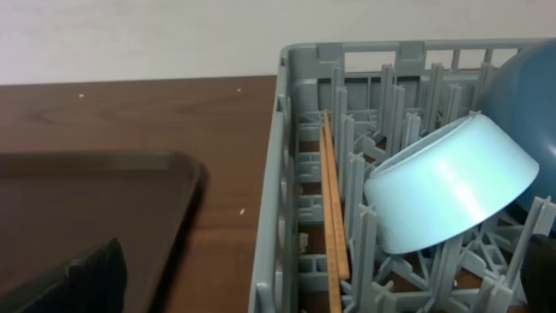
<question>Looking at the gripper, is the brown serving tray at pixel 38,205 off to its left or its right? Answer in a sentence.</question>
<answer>To grasp the brown serving tray at pixel 38,205, the jaws have to slide left.</answer>
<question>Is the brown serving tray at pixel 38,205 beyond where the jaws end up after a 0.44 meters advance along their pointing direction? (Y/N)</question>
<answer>N.</answer>
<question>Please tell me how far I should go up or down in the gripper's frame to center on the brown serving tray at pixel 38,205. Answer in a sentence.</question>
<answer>For the arm to point straight at the brown serving tray at pixel 38,205, its up/down shift in gripper coordinates is 0.143 meters down.</answer>
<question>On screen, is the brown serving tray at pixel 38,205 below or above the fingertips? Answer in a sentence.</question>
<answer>The brown serving tray at pixel 38,205 appears above the fingertips in the image.</answer>
